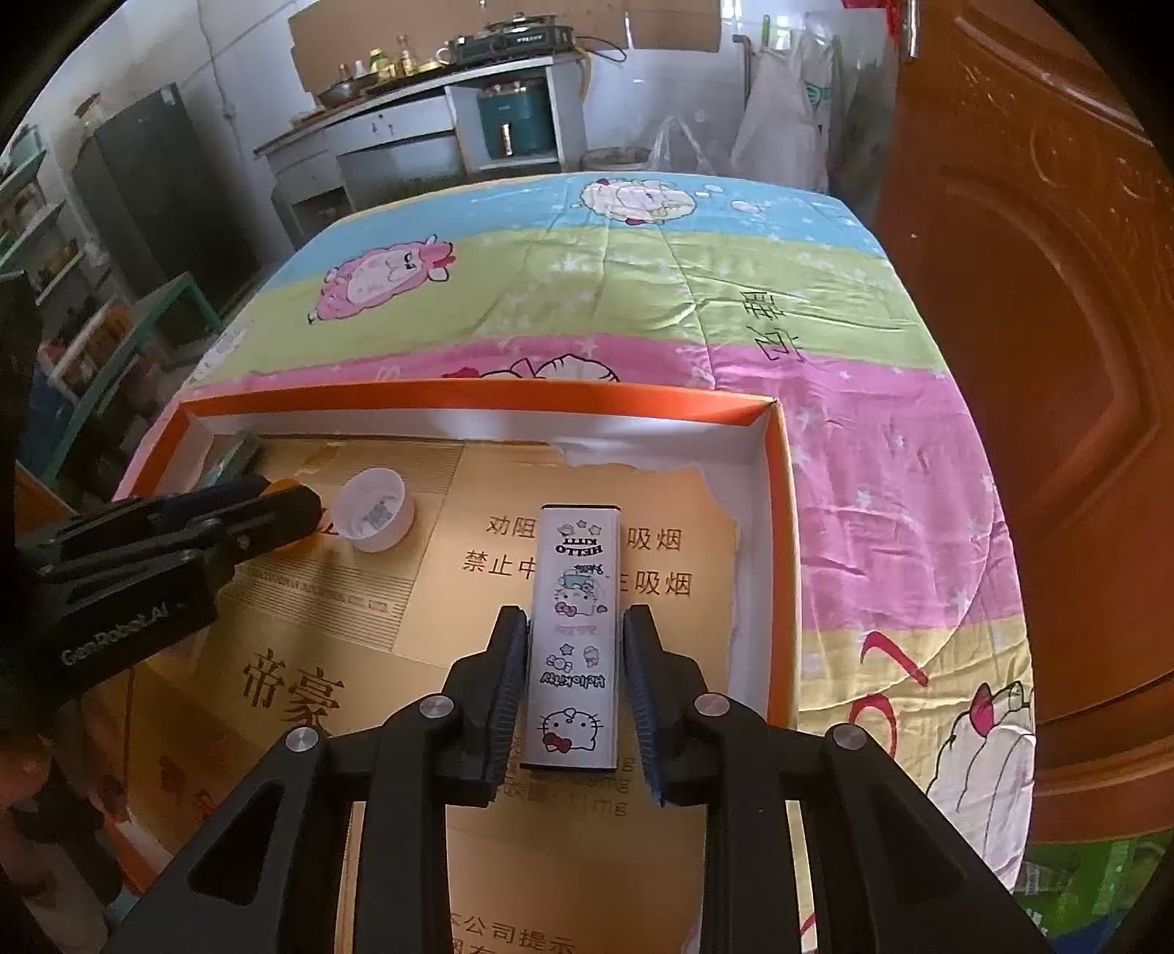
What's the distance between the cartoon-print cloth near <666, 279> and the white case near <572, 700>? Answer in a sentence.
That's roughly 21.2 centimeters.
Width across the white case, please. Answer in a sentence.
That'd be about 2.3 centimeters.
The cartoon-print cloth — depth? Tell me briefly.
Estimated at 22.3 centimeters.
